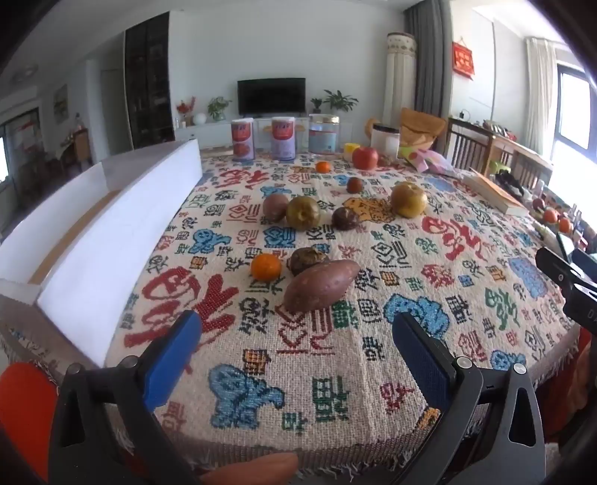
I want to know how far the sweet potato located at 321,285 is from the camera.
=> 19.9cm
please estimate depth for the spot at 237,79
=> 236.6cm
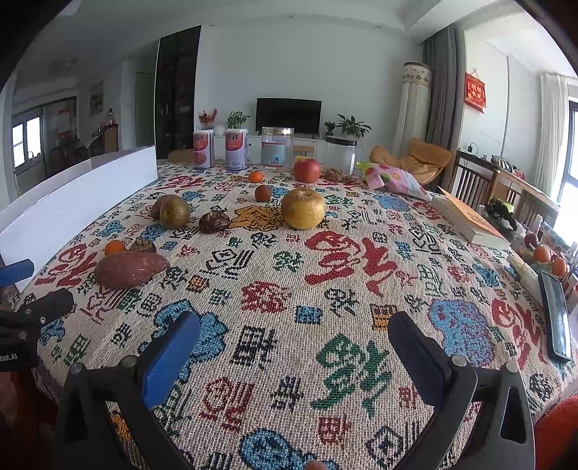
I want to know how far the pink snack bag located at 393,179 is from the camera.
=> 51.5cm
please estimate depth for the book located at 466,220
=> 36.3cm
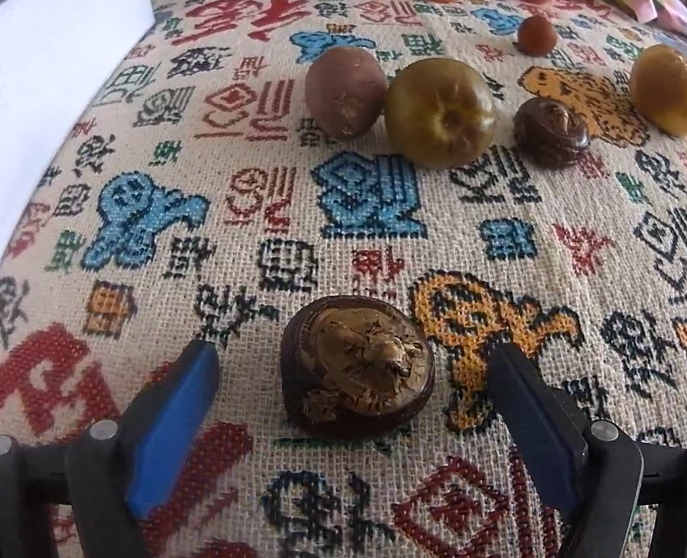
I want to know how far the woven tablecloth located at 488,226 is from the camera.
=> 15.4cm
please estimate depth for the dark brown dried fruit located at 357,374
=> 9.6cm
